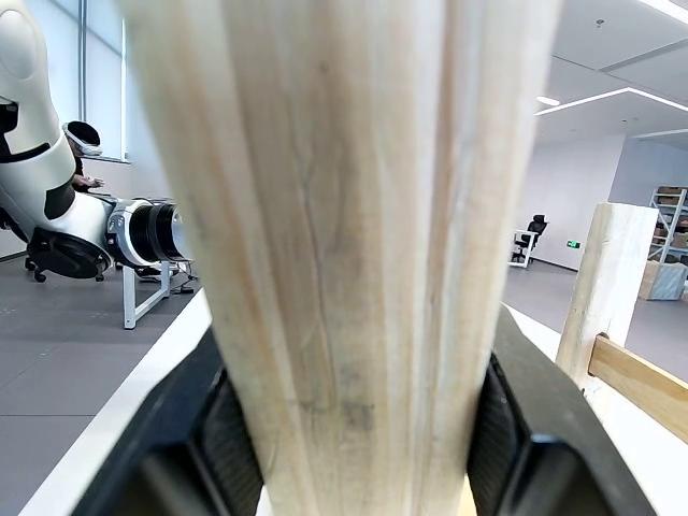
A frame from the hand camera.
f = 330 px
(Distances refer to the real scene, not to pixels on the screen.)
Distance from point (103, 251) to point (306, 487)? Answer: 352 mm
Are the camera and point (103, 251) less than 180 mm apart? Answer yes or no. Answer: No
Could you estimate how far point (364, 452) is from the camera? Answer: 66 mm
what is distance of point (399, 470) to the camera Answer: 66 mm
